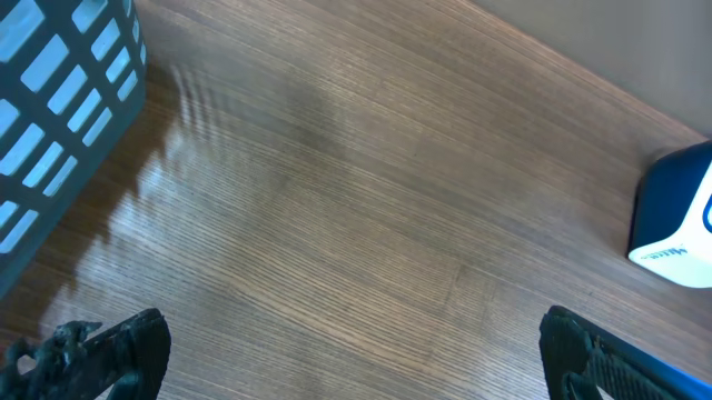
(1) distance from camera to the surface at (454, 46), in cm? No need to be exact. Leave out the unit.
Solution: 38
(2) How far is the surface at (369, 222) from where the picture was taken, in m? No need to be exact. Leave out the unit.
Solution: 0.30
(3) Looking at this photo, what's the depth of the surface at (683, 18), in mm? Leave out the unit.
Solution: 338
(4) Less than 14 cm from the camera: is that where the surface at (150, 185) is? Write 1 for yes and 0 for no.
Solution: 0
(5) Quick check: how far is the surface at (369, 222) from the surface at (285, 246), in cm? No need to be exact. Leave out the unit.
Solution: 7
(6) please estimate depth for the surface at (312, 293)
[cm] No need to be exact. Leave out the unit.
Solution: 28
